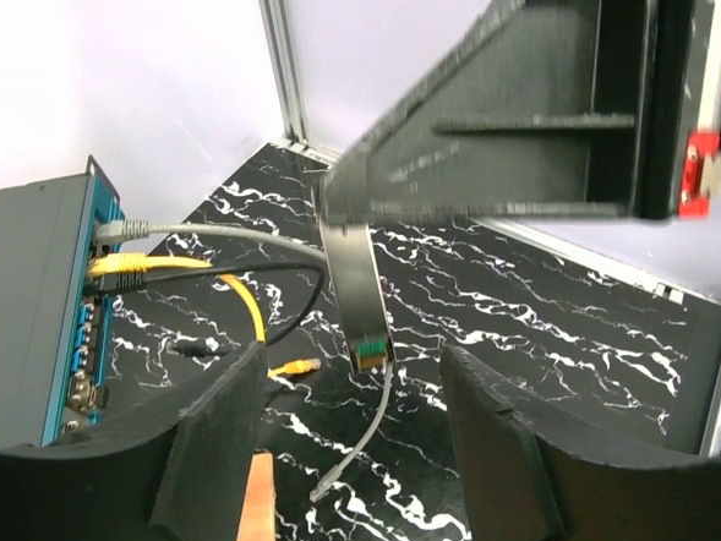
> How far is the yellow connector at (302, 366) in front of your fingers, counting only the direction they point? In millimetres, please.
229 mm from the fingertips.
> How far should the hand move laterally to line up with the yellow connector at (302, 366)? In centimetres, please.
About 6.9 cm to the left, I think.
